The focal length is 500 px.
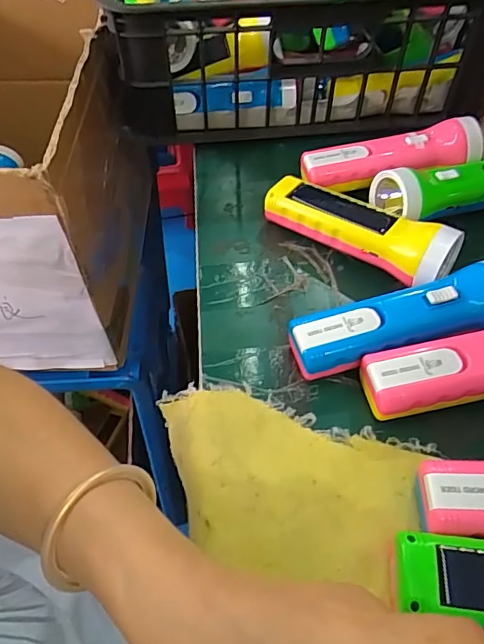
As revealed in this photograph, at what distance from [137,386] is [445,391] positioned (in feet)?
1.170

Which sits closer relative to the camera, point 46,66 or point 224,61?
point 224,61

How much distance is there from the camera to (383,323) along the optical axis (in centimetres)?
34.2

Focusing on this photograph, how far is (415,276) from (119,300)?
30.9 cm

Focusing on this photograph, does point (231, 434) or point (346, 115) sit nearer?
point (231, 434)

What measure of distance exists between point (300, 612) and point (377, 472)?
0.519 ft

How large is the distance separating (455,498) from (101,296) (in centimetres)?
35.1

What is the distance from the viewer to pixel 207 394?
346 mm

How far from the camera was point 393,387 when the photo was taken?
31.7 cm

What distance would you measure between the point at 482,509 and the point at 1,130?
727 millimetres

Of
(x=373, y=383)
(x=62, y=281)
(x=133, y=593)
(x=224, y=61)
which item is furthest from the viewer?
(x=224, y=61)

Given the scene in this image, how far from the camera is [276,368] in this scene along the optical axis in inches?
14.28

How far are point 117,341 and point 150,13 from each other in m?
0.308

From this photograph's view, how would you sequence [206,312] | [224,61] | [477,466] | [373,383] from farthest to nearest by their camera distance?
[224,61]
[206,312]
[373,383]
[477,466]

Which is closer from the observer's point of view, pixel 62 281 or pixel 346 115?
pixel 62 281

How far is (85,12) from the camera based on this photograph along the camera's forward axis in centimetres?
58.4

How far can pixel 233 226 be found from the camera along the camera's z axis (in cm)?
45.9

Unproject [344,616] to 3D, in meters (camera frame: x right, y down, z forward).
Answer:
(0.034, 0.099, 0.169)

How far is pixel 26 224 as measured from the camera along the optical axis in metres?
0.399

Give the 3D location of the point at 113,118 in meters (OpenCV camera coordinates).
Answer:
(-0.134, -0.212, 0.521)

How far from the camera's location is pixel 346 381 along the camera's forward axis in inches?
14.01

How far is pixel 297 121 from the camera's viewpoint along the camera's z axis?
52.4 centimetres

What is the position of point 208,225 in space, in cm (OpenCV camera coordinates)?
(-3.0, -8.8, 45.5)
